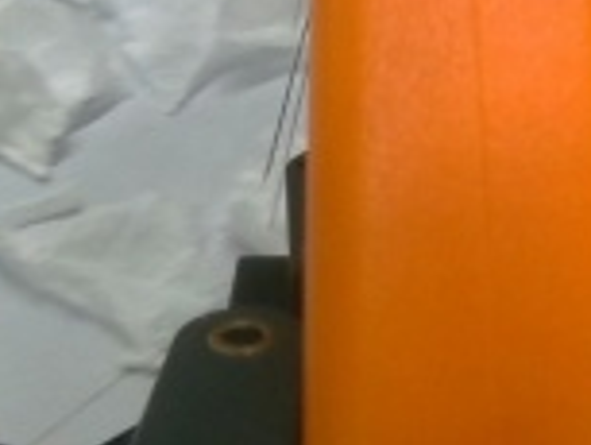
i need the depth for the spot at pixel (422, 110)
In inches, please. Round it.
Estimated at 3 in.
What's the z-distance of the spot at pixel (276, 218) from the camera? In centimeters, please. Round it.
Approximately 21 cm.
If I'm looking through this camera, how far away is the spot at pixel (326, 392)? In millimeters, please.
Its depth is about 65 mm.
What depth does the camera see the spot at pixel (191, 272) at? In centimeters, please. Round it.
Roughly 20 cm.
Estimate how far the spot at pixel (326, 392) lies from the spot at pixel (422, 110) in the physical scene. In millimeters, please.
Around 25 mm.
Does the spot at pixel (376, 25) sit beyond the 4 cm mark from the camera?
Yes
